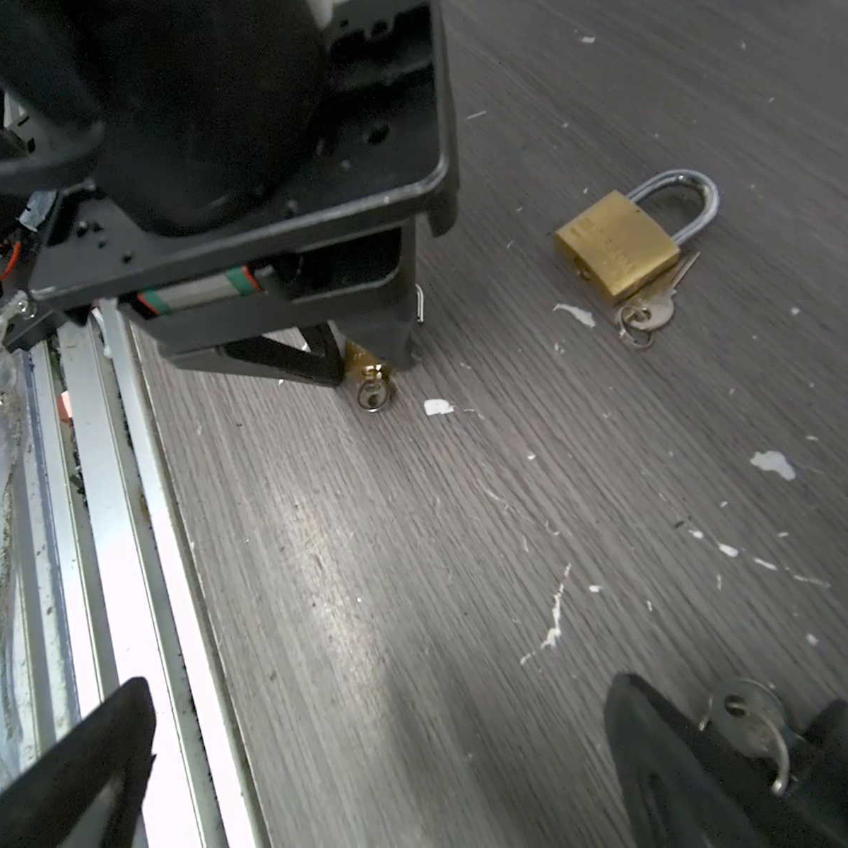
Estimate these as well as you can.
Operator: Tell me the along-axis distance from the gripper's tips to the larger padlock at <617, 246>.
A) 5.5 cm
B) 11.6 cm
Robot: B
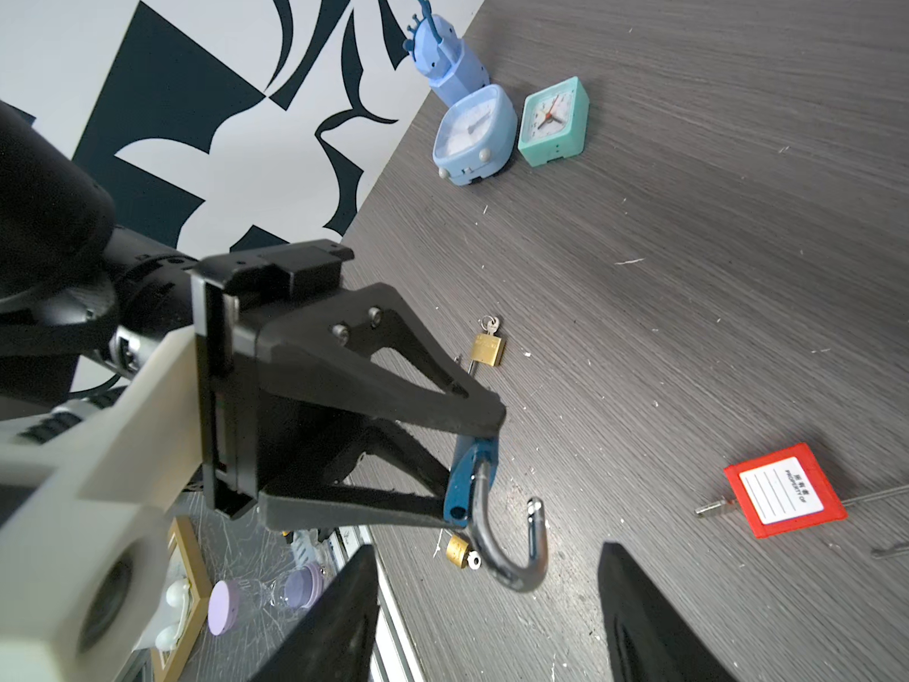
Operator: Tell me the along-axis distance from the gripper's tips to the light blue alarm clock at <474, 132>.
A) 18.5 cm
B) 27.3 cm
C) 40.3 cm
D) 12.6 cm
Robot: C
